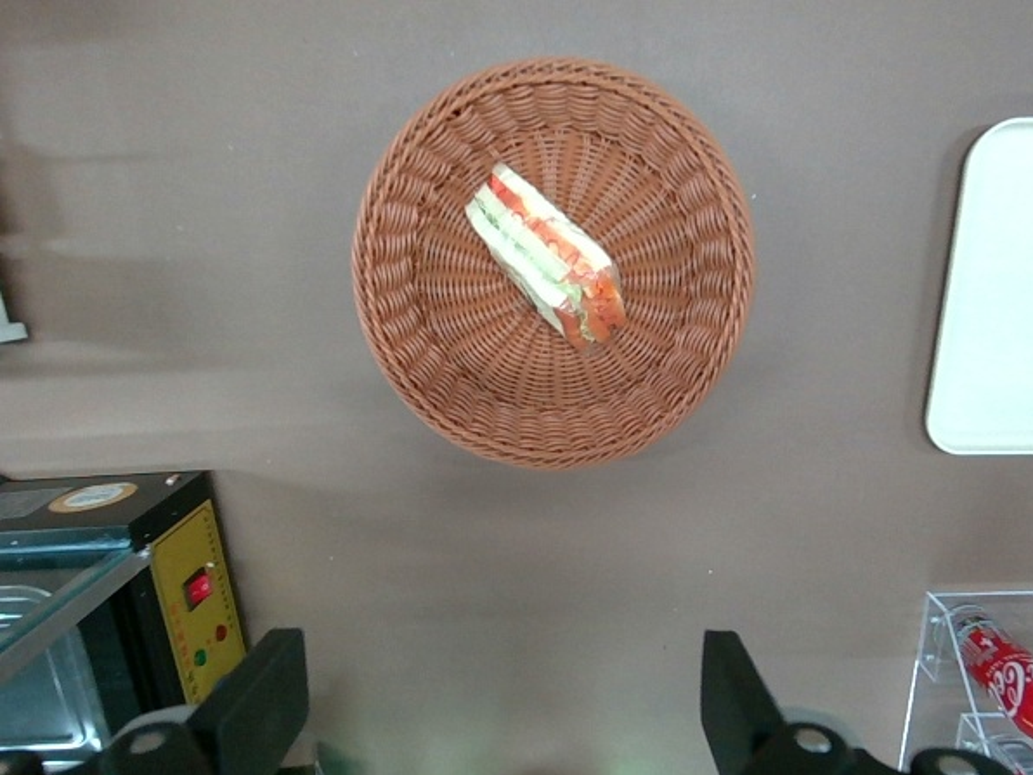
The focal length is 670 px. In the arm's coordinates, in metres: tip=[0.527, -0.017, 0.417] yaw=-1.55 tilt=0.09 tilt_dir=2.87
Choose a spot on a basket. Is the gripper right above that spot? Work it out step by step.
Basket: at (434, 293)
Where the gripper would land: (554, 364)
Offset right in the image ≈ -0.096 m
Offset up in the image ≈ 0.058 m
Image right, in the arm's axes = (cos(yaw), sin(yaw)) = (cos(-1.55), sin(-1.55)) = (0.021, -1.000)
Image up, in the arm's axes = (-sin(yaw), cos(yaw)) = (1.000, 0.021)
Move = offset right · image right + offset up · image up = -0.096 · (0.021, -1.000) + 0.058 · (1.000, 0.021) = (0.056, 0.097) m
Target = tip + move = (0.527, -0.017) + (0.056, 0.097) = (0.583, 0.080) m
Distance to move = √(0.056² + 0.097²) = 0.112 m
Lined up (within 0.02 m)? 0.112 ≥ 0.02, so no
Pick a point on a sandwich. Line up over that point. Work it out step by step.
Sandwich: at (550, 252)
Where the gripper would land: (554, 364)
Offset right in the image ≈ 0.001 m
Offset up in the image ≈ 0.090 m
Image right, in the arm's axes = (cos(yaw), sin(yaw)) = (cos(-1.55), sin(-1.55)) = (0.021, -1.000)
Image up, in the arm's axes = (-sin(yaw), cos(yaw)) = (1.000, 0.021)
Move = offset right · image right + offset up · image up = 0.001 · (0.021, -1.000) + 0.090 · (1.000, 0.021) = (0.090, 0.001) m
Target = tip + move = (0.527, -0.017) + (0.090, 0.001) = (0.617, -0.016) m
Distance to move = √(0.090² + 0.001²) = 0.090 m
Already lined up (within 0.02 m)? 0.090 ≥ 0.02, so no
